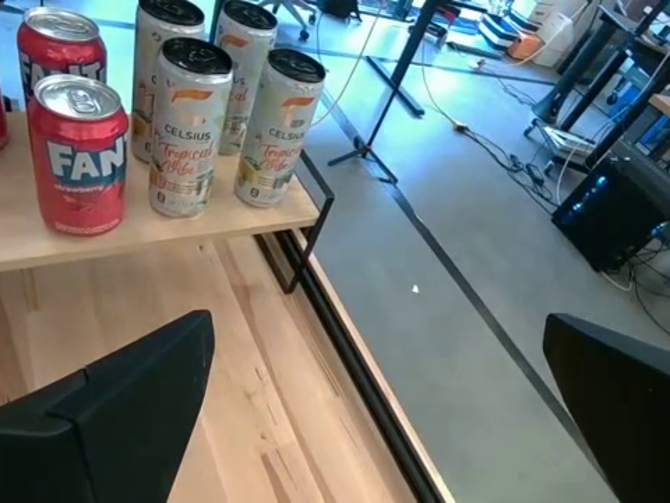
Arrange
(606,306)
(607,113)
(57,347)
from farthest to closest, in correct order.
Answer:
(607,113), (606,306), (57,347)

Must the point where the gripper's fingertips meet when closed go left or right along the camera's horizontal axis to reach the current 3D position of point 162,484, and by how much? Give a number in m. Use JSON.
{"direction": "left", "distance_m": 0.045}

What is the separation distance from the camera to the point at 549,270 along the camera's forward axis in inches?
96.53

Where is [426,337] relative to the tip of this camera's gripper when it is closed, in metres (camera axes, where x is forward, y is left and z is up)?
(1.721, -0.360, -0.330)

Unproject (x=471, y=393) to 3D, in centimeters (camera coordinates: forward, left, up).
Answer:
(171.4, -52.3, -54.3)

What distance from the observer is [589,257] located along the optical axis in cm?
266.2

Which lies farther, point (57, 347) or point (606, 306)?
point (606, 306)

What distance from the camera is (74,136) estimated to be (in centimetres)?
31.5

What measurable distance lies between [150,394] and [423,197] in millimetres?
2526

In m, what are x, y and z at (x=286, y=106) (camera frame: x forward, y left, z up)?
(0.407, 0.043, 0.129)

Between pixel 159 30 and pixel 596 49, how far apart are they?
4033 mm

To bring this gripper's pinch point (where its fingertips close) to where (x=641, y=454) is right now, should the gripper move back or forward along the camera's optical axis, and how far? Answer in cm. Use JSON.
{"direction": "back", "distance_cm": 3.1}

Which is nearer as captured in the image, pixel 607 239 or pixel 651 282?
pixel 607 239

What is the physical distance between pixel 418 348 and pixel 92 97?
160.6 centimetres

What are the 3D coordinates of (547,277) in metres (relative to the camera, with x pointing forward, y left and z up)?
(2.405, -1.151, -0.140)

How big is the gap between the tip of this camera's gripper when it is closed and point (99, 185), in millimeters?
318

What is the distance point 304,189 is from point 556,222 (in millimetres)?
2708

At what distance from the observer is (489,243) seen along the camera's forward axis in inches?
95.89

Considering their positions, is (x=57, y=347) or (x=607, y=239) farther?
(x=607, y=239)

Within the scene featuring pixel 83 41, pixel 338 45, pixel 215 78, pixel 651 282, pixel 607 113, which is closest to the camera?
pixel 215 78

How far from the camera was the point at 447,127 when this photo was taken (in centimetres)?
325.5

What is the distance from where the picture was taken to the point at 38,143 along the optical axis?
323 mm

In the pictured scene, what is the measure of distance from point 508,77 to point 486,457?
4.133 m

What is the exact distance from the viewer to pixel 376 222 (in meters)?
2.218

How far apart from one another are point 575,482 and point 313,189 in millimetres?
1617

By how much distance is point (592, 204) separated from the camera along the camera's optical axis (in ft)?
8.585

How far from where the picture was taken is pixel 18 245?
1.205 feet
